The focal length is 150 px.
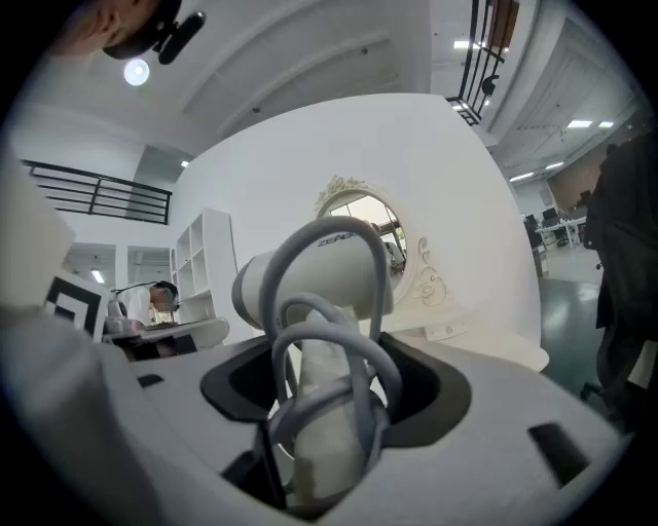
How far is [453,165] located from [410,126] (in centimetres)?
33.8

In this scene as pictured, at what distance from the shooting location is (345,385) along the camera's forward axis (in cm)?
6.1

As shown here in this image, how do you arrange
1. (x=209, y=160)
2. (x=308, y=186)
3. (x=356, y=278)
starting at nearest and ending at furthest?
(x=356, y=278) → (x=308, y=186) → (x=209, y=160)

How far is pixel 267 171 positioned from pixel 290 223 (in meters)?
0.51

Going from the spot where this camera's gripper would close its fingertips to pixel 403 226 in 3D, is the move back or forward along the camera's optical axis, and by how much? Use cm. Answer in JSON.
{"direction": "forward", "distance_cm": 54.6}

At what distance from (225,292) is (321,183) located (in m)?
0.99

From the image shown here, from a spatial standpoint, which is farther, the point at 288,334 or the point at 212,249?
the point at 212,249

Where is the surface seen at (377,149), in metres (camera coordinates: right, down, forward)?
(0.260, -0.598, 0.717)

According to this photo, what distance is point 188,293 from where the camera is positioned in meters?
1.20

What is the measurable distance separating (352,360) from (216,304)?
1.19 meters

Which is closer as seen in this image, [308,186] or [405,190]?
[405,190]

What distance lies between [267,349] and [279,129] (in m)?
1.51

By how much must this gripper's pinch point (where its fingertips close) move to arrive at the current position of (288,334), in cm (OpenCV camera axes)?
(-1.2, -1.8, -3.9)

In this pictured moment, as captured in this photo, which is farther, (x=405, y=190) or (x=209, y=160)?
(x=209, y=160)

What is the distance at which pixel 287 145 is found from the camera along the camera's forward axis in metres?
0.96

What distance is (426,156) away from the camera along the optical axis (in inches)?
24.76

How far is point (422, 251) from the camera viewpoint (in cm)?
62.3

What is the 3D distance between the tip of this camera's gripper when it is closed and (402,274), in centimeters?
68.1

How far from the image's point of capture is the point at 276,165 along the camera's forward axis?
3.220 ft

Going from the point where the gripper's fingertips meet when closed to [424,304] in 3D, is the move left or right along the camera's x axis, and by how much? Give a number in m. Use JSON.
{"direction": "right", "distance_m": 0.427}

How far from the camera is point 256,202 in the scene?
3.372ft

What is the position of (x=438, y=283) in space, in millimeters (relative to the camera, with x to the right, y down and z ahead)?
(474, 102, 593)

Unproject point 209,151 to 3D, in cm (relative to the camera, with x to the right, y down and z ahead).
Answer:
(-163.3, -146.8, 152.6)

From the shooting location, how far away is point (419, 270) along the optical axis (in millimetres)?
626

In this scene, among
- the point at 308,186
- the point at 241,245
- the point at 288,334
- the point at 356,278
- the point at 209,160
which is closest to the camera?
the point at 288,334

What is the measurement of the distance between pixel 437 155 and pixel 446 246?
476 mm

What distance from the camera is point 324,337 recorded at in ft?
0.21
